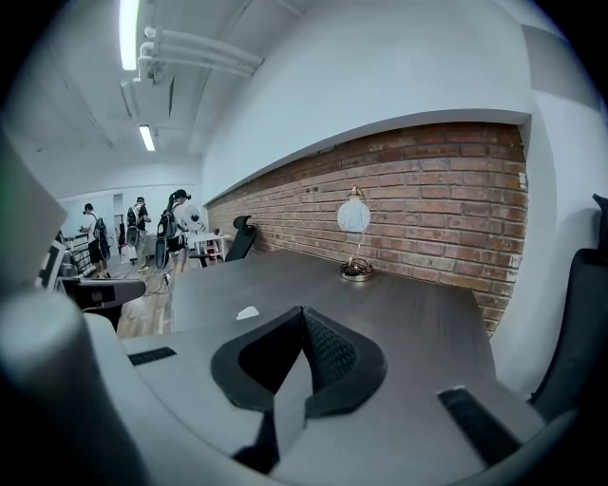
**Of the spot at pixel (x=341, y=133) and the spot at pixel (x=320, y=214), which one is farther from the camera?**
spot at pixel (x=320, y=214)

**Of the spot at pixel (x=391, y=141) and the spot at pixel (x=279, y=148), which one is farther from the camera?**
spot at pixel (x=279, y=148)

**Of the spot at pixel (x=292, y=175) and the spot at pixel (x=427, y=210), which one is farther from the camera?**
spot at pixel (x=292, y=175)

